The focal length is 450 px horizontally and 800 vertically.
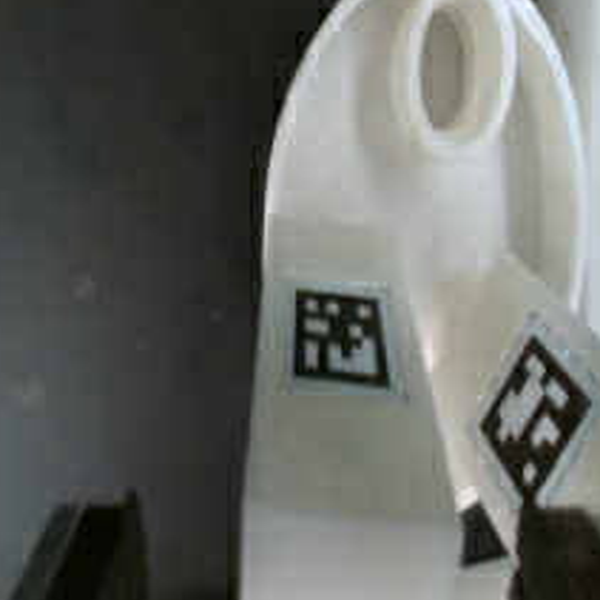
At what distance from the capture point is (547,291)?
12.6 cm

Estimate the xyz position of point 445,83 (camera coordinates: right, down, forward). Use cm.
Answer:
(5.2, -4.3, 16.0)

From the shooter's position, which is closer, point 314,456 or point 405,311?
point 314,456

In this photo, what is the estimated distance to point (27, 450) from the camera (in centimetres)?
17.0

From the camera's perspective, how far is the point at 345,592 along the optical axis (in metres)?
0.08

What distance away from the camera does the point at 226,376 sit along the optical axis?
17.2 cm

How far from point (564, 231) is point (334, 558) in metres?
0.11

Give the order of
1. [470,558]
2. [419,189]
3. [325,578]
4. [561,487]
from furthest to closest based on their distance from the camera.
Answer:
[470,558] → [419,189] → [561,487] → [325,578]

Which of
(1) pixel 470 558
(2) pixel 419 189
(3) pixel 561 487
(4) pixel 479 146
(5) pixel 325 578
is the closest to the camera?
(5) pixel 325 578

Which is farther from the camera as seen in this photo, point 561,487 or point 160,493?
point 160,493

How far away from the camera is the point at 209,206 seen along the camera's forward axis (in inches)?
6.42

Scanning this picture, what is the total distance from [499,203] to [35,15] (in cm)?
16.3

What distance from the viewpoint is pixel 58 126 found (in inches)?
6.14

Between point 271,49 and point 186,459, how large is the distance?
0.09 m

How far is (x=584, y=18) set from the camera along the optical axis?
5.28 inches

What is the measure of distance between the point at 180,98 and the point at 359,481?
11.0 cm

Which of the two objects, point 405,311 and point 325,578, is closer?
point 325,578

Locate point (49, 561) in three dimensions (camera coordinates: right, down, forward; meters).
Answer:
(-0.039, 0.023, 0.070)

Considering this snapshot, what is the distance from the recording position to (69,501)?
0.17 m

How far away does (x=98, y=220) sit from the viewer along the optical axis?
0.16 meters

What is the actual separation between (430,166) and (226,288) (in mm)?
78

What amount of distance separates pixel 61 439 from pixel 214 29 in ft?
0.34

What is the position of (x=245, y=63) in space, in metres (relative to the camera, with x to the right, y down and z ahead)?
(-0.019, -0.047, 0.157)
